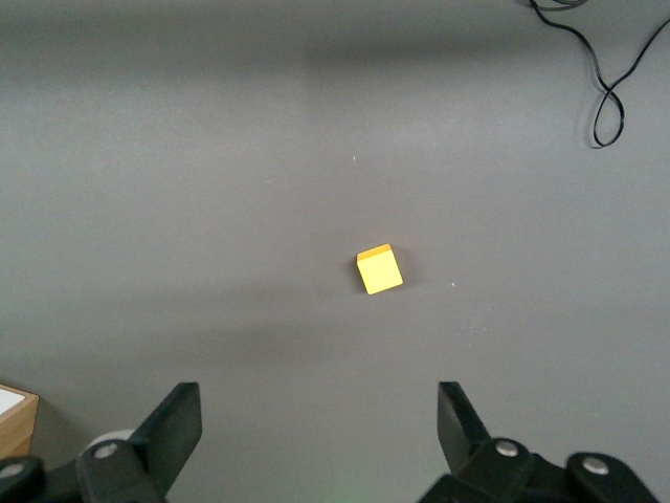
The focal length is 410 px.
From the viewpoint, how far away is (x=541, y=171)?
0.565 meters

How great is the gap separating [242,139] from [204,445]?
1.666 ft

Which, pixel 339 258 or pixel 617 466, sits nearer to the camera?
pixel 617 466

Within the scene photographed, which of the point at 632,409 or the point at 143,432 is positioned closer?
the point at 143,432

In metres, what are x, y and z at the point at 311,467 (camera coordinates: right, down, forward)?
(-0.045, 0.363, 0.681)

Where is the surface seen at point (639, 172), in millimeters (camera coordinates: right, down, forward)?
(420, -112, 559)

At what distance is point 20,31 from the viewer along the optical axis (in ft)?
1.834

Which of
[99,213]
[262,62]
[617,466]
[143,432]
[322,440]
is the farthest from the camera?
[322,440]

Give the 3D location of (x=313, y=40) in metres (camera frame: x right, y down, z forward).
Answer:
(-0.033, -0.287, 0.544)

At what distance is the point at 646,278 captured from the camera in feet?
1.934

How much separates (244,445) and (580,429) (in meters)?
0.550

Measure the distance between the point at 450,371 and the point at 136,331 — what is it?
50.3 centimetres

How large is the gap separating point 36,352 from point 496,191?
0.772 m

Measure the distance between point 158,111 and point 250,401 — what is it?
46.7cm

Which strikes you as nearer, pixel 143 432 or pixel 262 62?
pixel 143 432

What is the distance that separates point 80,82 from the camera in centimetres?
56.9

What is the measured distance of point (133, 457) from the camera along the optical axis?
10.3cm

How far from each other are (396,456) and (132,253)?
1.755ft

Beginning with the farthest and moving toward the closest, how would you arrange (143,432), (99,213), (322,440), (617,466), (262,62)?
(322,440), (99,213), (262,62), (143,432), (617,466)

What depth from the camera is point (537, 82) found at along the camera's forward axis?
542 millimetres

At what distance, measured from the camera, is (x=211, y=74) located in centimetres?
55.9

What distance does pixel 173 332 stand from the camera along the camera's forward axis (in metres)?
0.642

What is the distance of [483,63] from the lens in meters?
0.540
